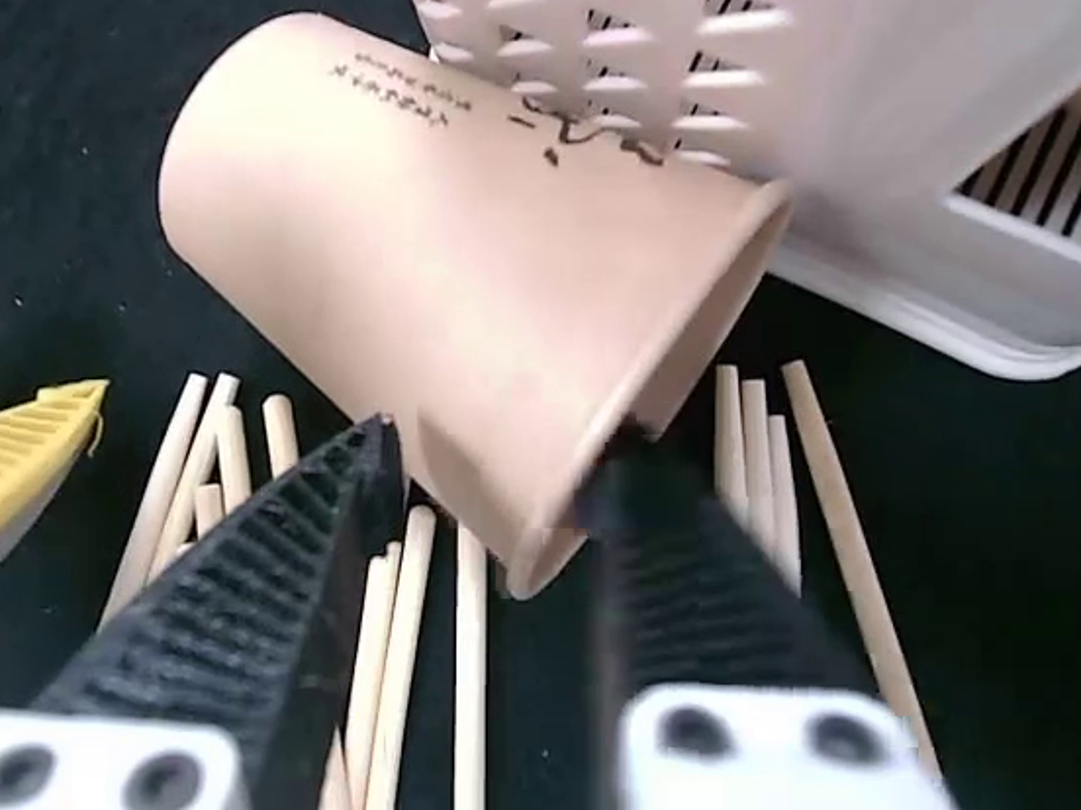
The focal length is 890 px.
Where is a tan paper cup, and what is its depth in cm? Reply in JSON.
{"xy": [443, 263], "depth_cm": 12.6}
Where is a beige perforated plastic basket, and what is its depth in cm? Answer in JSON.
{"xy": [833, 47], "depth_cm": 10.6}
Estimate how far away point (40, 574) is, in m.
0.19
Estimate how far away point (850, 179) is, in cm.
13.2
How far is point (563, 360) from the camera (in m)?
0.12
